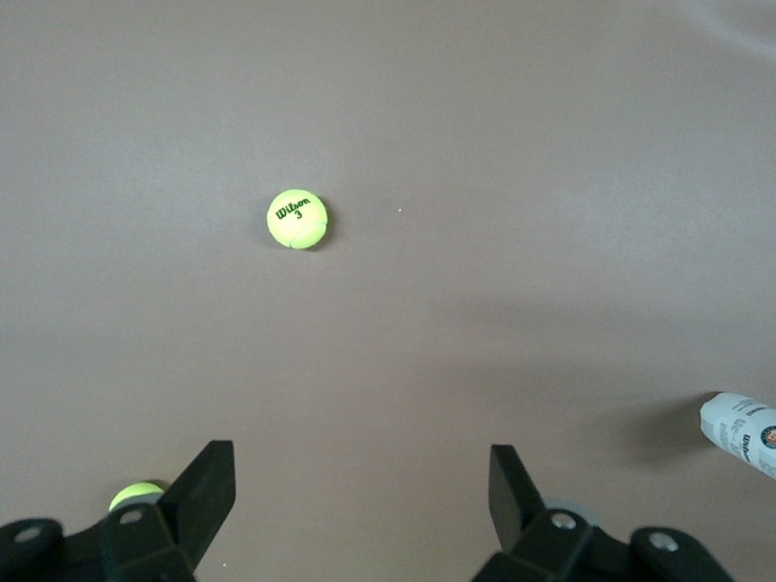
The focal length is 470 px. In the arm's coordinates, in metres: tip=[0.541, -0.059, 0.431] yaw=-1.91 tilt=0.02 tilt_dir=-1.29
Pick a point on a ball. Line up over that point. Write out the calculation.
Ball: pixel (297, 218)
Going straight down, the gripper lands at: (377, 320)
Offset right in the picture ≈ -0.085 m
Offset up in the picture ≈ 0.123 m
Picture right, in the arm's axes = (cos(yaw), sin(yaw)) = (cos(-1.91), sin(-1.91)) = (-0.333, -0.943)
Picture up, in the arm's axes = (-sin(yaw), cos(yaw)) = (0.943, -0.333)
Move = offset right * picture right + offset up * picture up = -0.085 * (-0.333, -0.943) + 0.123 * (0.943, -0.333) = (0.144, 0.039) m
Target = tip + move = (0.541, -0.059) + (0.144, 0.039) = (0.685, -0.020) m
Length of the move = sqrt(0.144^2 + 0.039^2) = 0.149 m
Lined up before the move (within 0.02 m)? 0.149 >= 0.02, so no
